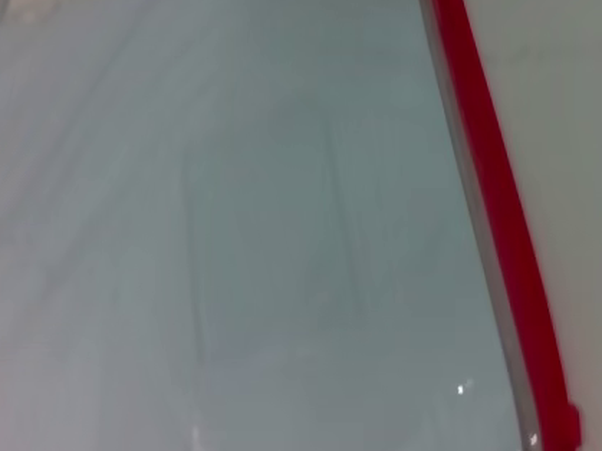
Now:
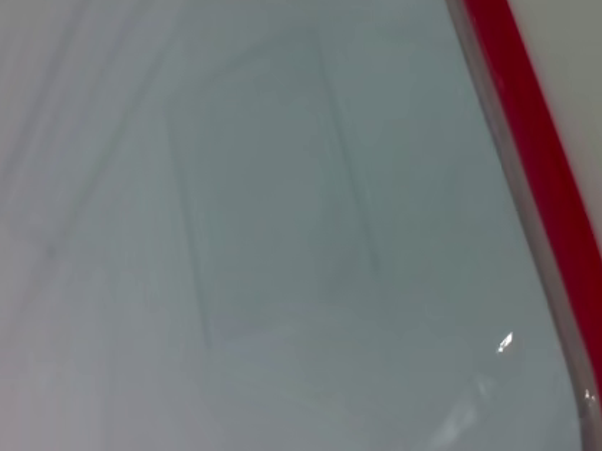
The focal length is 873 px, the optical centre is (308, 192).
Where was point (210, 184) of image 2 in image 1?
[217, 226]
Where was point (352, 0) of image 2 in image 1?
[360, 84]
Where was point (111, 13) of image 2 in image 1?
[140, 66]
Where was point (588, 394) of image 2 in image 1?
[532, 436]
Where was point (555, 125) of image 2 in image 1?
[523, 209]
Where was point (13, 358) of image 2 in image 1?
[11, 364]
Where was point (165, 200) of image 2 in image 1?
[174, 235]
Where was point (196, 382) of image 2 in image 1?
[185, 399]
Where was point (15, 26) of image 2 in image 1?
[46, 66]
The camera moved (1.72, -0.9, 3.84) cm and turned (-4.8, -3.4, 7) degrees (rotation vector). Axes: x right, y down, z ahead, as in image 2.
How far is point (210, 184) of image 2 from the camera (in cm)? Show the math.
In image 1: (217, 226)
Lens distortion: small
Corrected for the turn = (217, 226) rotated by (4.8, 3.4, -7) degrees = (269, 161)
Disparity in x = 269 - 210 = 59 px
Pixels from centre = 269 - 308 = -39 px
Depth = (focal length · move right - pixels from centre · move ahead) / disparity = (873 · 1.72 - (-39) · 3.84) / 59 = (1501.56 - (-149.76)) / 59 = 1651.32 / 59 = 28.0 cm
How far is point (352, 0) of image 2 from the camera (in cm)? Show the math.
In image 1: (360, 84)
Lens distortion: small
Corrected for the turn = (360, 84) rotated by (4.8, 3.4, -7) degrees = (395, -1)
Disparity in x = 395 - 352 = 43 px
Pixels from centre = 395 - 308 = 87 px
Depth = (focal length · move right - pixels from centre · move ahead) / disparity = (873 · 1.72 - 87 · 3.84) / 43 = (1501.56 - 334.08) / 43 = 1167.48 / 43 = 27.2 cm
